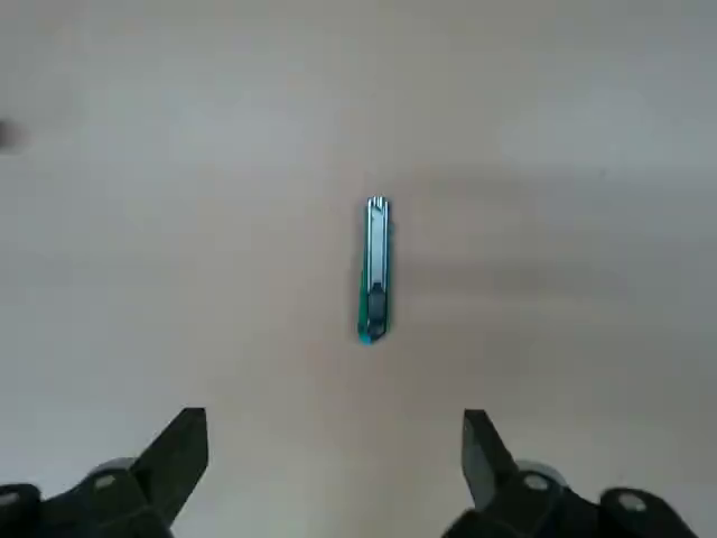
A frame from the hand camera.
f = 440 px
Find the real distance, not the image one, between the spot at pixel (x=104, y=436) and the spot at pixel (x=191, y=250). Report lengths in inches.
Straight line: 11.3 in.
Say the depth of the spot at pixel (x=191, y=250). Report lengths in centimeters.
Estimated at 50.3 cm.
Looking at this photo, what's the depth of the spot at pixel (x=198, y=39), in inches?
About 17.6 in.
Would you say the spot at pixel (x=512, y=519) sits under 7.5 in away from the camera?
Yes.
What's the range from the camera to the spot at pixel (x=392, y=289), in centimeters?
Its depth is about 51.1 cm.
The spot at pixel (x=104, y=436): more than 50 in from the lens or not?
No.
